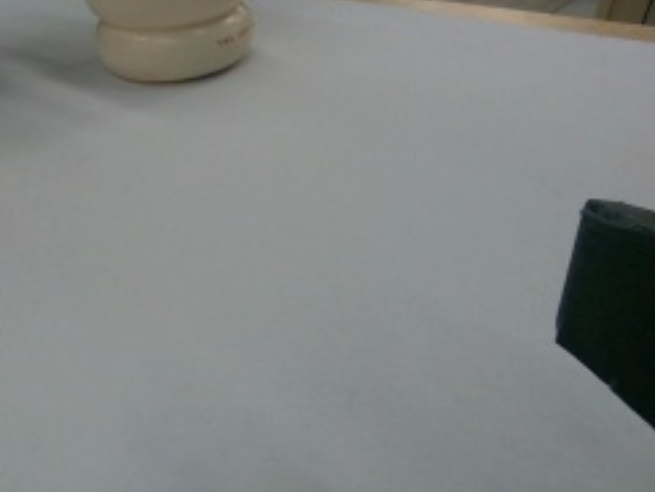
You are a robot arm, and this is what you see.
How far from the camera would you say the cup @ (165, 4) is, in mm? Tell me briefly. The range from the camera to the cup @ (165, 4) is 314 mm.
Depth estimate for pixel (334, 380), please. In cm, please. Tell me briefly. Pixel (334, 380) appears at a camera distance of 17.1 cm.
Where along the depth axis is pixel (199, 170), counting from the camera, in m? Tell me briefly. The range from the camera to pixel (199, 170) is 0.265 m.
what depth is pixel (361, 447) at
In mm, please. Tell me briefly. The distance between the lens and pixel (361, 447) is 154 mm.
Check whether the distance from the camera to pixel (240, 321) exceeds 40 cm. No
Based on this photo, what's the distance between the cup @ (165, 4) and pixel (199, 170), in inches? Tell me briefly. The segment joining the cup @ (165, 4) and pixel (199, 170) has a length of 4.6 in.
